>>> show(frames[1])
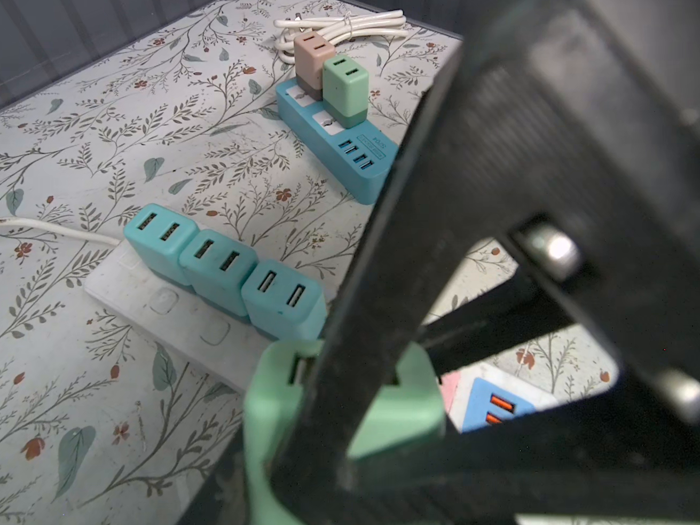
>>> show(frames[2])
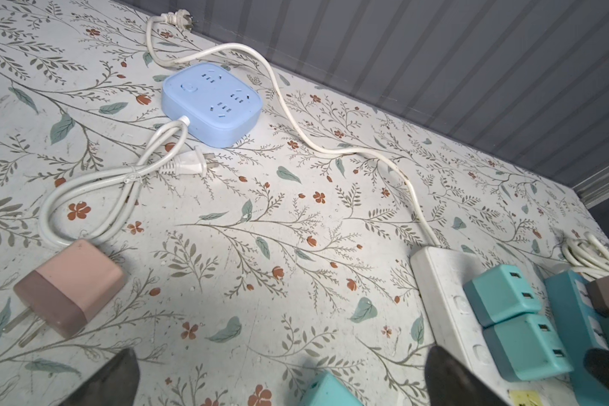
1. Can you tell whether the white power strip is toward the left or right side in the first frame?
left
